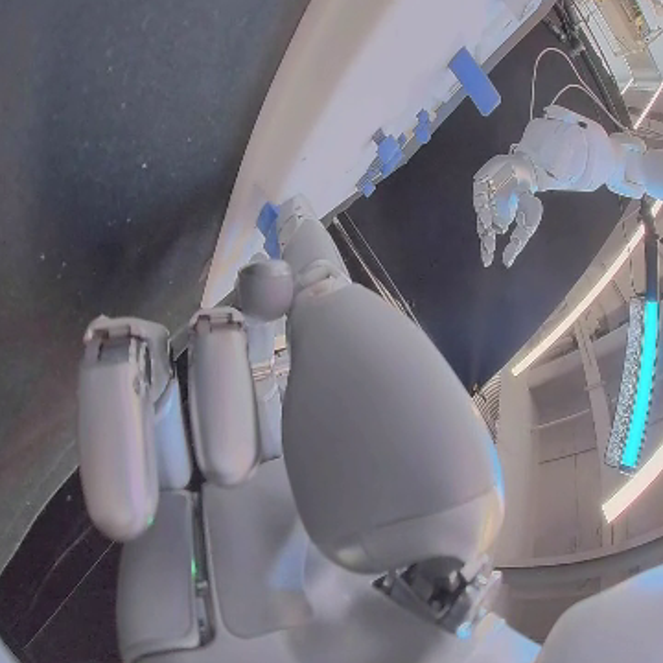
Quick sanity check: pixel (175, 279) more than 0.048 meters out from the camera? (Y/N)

Y

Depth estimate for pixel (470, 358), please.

That's 1.309 meters.

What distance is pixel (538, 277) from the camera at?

Roughly 1.051 meters.

